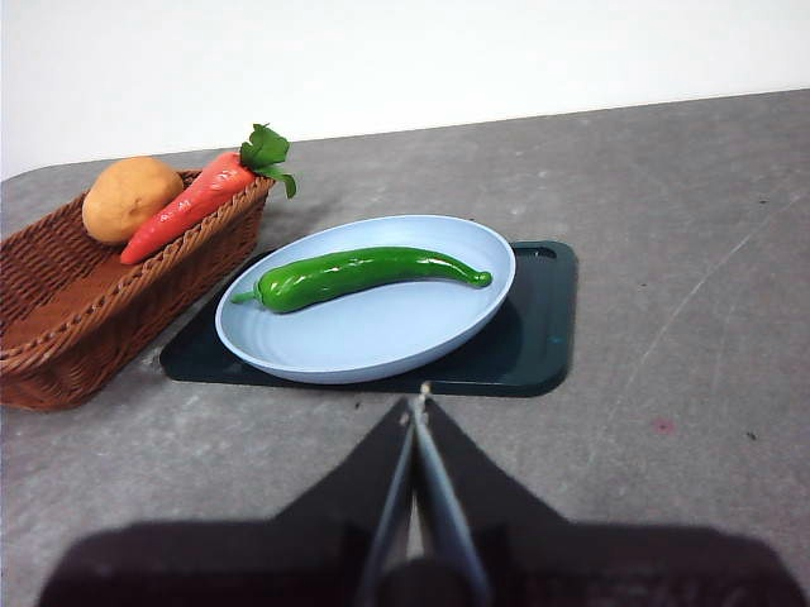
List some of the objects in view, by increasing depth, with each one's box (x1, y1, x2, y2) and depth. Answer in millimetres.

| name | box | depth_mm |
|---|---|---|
| black tray | [159, 242, 576, 397] | 329 |
| light blue plate | [215, 215, 515, 384] | 367 |
| green chili pepper | [230, 247, 492, 312] | 390 |
| brown wicker basket | [0, 177, 273, 411] | 454 |
| orange carrot | [120, 125, 295, 264] | 481 |

